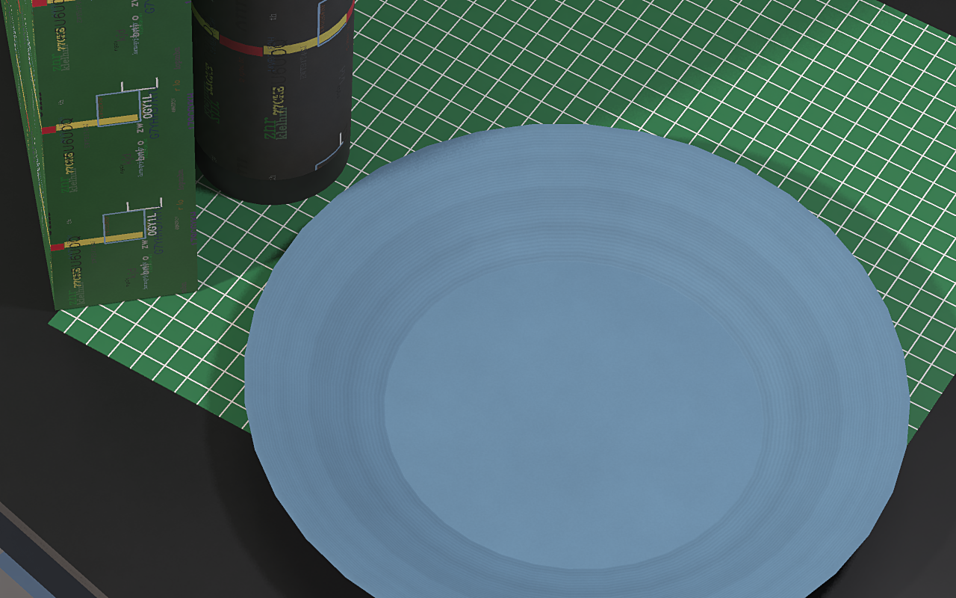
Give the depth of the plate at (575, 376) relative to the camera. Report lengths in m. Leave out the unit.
1.31
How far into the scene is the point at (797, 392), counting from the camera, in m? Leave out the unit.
1.31
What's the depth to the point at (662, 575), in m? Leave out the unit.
1.26
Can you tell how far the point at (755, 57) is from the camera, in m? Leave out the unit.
1.42
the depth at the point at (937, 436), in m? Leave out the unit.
1.31
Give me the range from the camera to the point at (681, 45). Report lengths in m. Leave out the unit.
1.42
